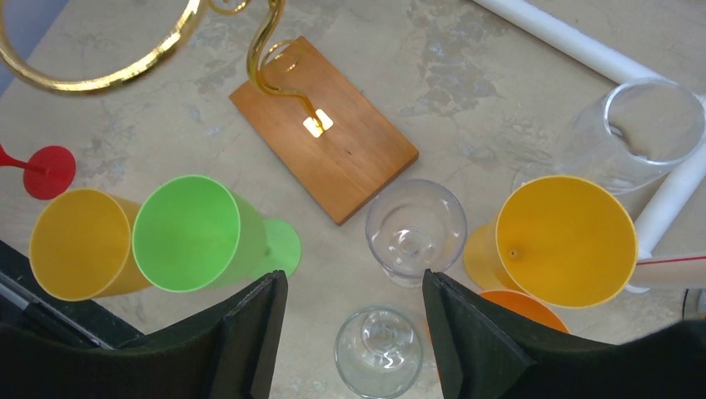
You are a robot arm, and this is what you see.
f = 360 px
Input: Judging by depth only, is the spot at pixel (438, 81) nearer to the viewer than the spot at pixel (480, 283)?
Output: no
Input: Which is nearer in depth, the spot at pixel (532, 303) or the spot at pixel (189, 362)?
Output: the spot at pixel (189, 362)
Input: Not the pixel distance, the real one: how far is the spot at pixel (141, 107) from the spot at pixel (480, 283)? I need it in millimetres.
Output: 476 mm
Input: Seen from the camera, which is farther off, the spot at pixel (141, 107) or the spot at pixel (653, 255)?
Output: the spot at pixel (141, 107)
